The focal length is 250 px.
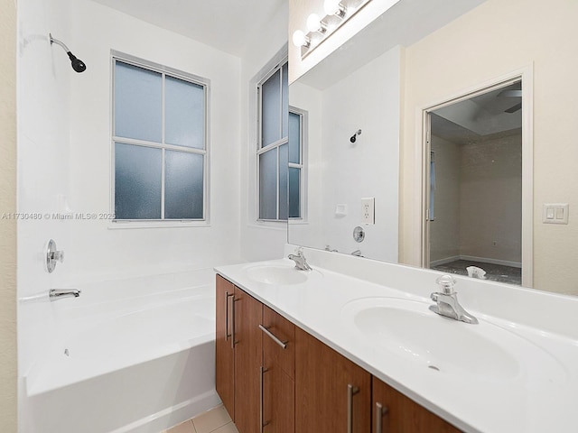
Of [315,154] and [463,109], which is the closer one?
[463,109]

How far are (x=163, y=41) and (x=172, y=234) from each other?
1846 millimetres

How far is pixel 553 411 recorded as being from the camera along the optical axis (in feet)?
1.31

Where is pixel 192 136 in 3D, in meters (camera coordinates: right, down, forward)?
(-1.03, -0.85, 2.70)

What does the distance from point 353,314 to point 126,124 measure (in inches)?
102

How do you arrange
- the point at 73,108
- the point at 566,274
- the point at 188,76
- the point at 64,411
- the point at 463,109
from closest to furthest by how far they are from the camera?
the point at 566,274 → the point at 463,109 → the point at 64,411 → the point at 73,108 → the point at 188,76

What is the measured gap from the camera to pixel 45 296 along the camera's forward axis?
4.53 feet

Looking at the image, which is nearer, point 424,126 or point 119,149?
point 424,126

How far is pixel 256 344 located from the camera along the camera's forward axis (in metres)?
1.02

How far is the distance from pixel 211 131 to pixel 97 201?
1.25 metres

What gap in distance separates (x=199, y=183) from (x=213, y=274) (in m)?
0.99

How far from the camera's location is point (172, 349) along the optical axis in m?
1.40

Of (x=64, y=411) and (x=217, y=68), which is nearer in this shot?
(x=64, y=411)

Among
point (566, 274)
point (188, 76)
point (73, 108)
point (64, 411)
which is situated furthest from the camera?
point (188, 76)

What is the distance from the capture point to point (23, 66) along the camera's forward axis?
3.59ft

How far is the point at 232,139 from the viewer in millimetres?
2824

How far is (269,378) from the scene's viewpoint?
92cm

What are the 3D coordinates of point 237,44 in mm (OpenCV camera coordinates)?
(-536, -1776, 2609)

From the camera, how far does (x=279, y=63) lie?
2.34 meters

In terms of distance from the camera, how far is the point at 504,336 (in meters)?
0.66

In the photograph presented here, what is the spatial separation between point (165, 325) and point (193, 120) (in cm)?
203

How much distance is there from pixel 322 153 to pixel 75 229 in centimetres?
206

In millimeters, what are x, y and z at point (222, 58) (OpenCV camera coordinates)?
(-719, -1717, 2738)
